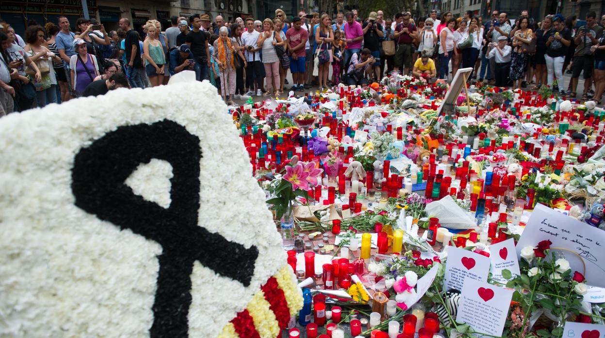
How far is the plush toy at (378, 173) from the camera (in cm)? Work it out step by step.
Opposite edges: (377, 160), (378, 183)
Real size ≈ 22.6 cm
Apparent size = √((378 - 377)² + (183 - 160)²) = 23 px
Focal length ≈ 380 px
Depth = focal length × real size / apparent size = 380 × 22.6 / 23 = 373.4 cm
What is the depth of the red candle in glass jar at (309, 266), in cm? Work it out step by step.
Opposite edges: (309, 251), (309, 277)
Real size ≈ 16.2 cm
Apparent size = 277 - 251 = 26 px
Depth = focal length × real size / apparent size = 380 × 16.2 / 26 = 236.8 cm
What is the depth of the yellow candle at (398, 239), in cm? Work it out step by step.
Opposite edges: (398, 228), (396, 253)
Real size ≈ 17.3 cm
Apparent size = √((398 - 396)² + (253 - 228)²) = 25 px
Depth = focal length × real size / apparent size = 380 × 17.3 / 25 = 263.0 cm
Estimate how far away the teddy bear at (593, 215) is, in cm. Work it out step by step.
Opposite edges: (596, 203), (596, 227)
Real size ≈ 14.7 cm
Apparent size = 227 - 203 = 24 px
Depth = focal length × real size / apparent size = 380 × 14.7 / 24 = 232.8 cm
